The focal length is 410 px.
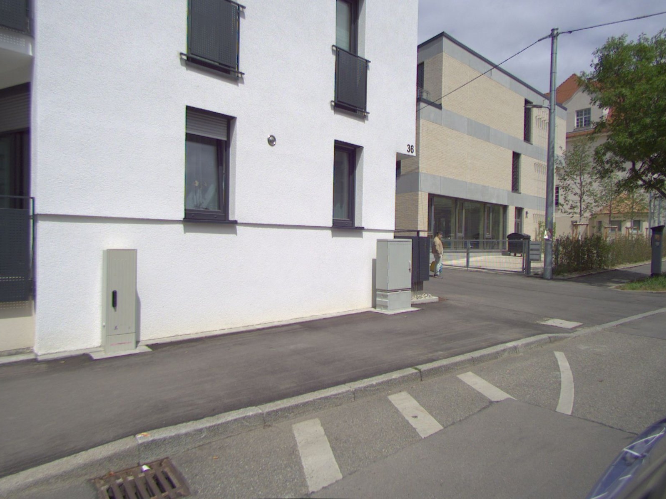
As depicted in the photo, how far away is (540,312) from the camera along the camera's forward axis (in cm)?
892

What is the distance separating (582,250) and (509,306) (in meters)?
9.75

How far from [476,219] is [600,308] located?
21.1 metres

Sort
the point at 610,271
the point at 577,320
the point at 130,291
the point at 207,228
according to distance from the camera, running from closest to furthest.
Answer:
the point at 130,291
the point at 207,228
the point at 577,320
the point at 610,271

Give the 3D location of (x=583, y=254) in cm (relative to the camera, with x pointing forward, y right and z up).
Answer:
(1712, 990, -19)

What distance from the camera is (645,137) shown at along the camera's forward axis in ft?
41.9

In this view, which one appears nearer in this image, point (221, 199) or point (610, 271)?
point (221, 199)

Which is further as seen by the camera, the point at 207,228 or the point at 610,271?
the point at 610,271

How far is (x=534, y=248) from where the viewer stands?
16.5m

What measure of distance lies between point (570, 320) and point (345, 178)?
198 inches

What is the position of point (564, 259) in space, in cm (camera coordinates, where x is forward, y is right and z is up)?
(1614, 862, -35)

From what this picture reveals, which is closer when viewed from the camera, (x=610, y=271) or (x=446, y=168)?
(x=610, y=271)

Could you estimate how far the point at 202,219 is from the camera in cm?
579

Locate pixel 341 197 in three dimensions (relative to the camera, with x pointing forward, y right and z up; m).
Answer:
(8.31, 0.15, 1.01)

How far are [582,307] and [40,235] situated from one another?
34.1 feet

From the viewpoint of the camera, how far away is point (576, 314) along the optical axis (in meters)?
8.80

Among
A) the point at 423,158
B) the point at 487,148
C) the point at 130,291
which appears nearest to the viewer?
the point at 130,291

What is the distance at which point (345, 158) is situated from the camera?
27.9 feet

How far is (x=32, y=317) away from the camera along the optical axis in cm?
463

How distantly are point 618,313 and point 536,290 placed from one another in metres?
3.37

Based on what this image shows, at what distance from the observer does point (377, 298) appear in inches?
333

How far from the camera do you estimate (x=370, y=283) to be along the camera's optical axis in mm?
8500

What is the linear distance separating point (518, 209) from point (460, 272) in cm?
1455
